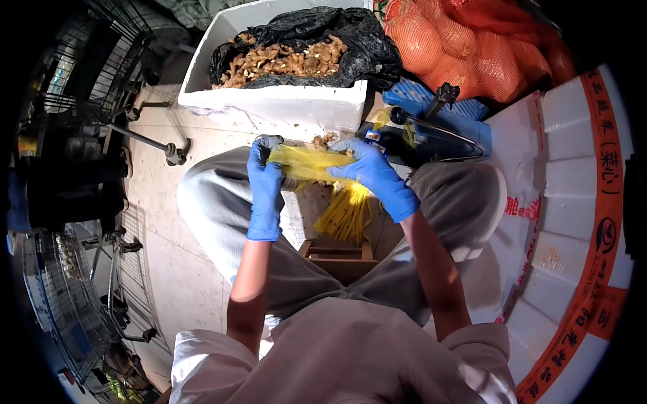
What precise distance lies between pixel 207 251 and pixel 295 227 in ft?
1.495

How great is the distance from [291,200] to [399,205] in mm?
549

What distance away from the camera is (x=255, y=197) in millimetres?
293

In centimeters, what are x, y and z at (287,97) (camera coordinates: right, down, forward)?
(-9.0, -26.4, 47.1)

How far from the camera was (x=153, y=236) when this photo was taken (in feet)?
2.837

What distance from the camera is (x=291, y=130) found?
0.765 metres

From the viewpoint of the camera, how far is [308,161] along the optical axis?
1.096 ft

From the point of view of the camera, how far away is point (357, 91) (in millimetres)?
441

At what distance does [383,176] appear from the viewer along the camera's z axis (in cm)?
27.7

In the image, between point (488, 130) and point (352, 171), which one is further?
point (488, 130)

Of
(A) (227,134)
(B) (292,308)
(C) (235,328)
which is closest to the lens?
(C) (235,328)

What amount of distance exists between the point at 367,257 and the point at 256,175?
1.375ft

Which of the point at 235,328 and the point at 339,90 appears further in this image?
the point at 339,90

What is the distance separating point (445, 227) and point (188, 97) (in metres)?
0.759

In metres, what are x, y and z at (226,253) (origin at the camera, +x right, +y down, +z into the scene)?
(-0.168, 0.089, 0.326)

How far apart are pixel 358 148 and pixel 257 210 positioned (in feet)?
0.580

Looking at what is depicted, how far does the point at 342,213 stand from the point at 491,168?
1.785ft

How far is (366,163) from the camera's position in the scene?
0.949 feet

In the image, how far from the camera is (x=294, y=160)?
0.330m

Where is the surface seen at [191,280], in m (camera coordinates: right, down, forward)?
(-0.681, 0.400, 0.854)

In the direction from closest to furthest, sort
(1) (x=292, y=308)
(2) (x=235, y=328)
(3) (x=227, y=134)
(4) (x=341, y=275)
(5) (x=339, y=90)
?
(2) (x=235, y=328), (1) (x=292, y=308), (5) (x=339, y=90), (4) (x=341, y=275), (3) (x=227, y=134)

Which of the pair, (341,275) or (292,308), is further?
(341,275)

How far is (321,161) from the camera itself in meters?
0.336
